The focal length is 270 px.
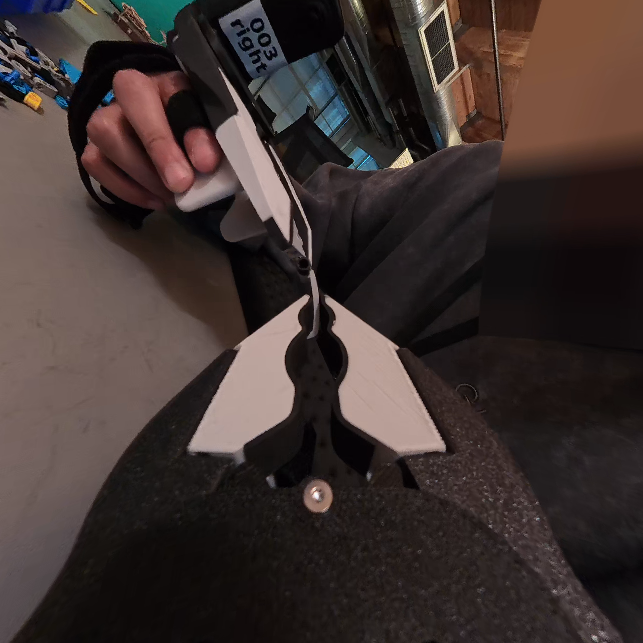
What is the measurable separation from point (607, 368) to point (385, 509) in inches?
10.94

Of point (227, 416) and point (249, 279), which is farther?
point (249, 279)

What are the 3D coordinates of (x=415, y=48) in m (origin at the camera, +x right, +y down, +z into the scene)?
(1.091, -3.167, 3.132)

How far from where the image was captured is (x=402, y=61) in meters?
4.158

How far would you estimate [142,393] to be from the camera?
5.81 inches

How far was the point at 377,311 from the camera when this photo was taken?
1.156ft

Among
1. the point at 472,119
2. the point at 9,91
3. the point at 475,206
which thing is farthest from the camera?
the point at 472,119

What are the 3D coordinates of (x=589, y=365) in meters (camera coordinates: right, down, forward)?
(0.224, 0.037, 0.225)

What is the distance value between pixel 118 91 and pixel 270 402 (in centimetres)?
17.9

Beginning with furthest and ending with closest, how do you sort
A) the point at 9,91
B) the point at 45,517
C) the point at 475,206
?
the point at 475,206
the point at 9,91
the point at 45,517

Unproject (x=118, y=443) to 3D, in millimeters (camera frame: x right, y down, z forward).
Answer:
(-94, 56, 124)

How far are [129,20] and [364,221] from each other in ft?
3.666

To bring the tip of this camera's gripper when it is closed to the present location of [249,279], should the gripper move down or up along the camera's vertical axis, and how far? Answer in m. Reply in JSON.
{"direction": "up", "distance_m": 0.034}

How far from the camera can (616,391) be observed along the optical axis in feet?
0.690

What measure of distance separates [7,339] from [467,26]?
207.56 inches

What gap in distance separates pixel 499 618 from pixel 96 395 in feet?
0.532

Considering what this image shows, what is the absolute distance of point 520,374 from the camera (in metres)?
0.246

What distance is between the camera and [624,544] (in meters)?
0.177

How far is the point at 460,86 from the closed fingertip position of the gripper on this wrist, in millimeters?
5379

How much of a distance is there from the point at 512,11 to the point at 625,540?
4742 millimetres

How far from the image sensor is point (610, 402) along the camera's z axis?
209 mm

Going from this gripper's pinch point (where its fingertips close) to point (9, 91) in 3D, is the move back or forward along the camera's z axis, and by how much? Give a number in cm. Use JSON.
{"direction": "forward", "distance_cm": 6.1}

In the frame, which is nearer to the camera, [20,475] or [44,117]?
[20,475]

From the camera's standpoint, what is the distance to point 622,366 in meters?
0.215

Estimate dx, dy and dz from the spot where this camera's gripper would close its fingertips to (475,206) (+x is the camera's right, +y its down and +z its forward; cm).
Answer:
(18.1, -12.1, 16.4)

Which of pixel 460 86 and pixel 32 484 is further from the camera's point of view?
pixel 460 86

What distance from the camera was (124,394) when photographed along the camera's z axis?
140 millimetres
